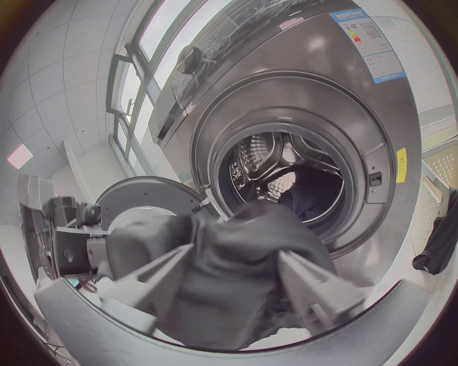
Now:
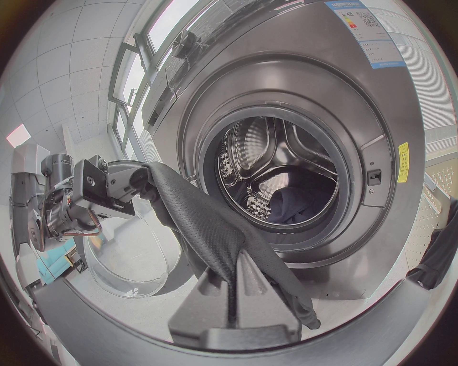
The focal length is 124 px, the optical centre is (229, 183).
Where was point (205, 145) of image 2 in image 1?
[220, 158]
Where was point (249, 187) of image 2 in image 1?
[258, 188]
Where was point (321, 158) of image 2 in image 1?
[325, 155]
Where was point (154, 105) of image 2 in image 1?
[163, 120]
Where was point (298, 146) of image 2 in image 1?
[302, 146]
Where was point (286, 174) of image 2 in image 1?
[293, 173]
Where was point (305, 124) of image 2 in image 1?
[314, 137]
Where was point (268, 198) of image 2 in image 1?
[277, 196]
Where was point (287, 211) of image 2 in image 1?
[297, 209]
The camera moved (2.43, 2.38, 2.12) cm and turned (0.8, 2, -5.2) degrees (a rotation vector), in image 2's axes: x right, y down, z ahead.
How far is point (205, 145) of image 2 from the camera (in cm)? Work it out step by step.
Match in image 1: (220, 158)
Lens distortion: small
Corrected for the turn = (220, 158) rotated by (-0.8, -2, 5.2) degrees = (218, 159)
Parallax in y = 159 - 145 = 14 px
Pixels from centre = 159 - 183 = -24 px
Depth = (focal length · move down - pixels from centre · move ahead) / parallax = (124 · 2.38 - (-24) · 2.12) / 14 = (295.12 - (-50.88)) / 14 = 346 / 14 = 24.7 cm
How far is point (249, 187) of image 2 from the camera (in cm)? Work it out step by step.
Match in image 1: (258, 188)
Lens distortion: small
Corrected for the turn = (258, 188) rotated by (-0.8, -2, 5.2) degrees = (253, 192)
Parallax in y = 192 - 187 = 5 px, too small to triangulate
Estimated depth ≈ 59.8 cm
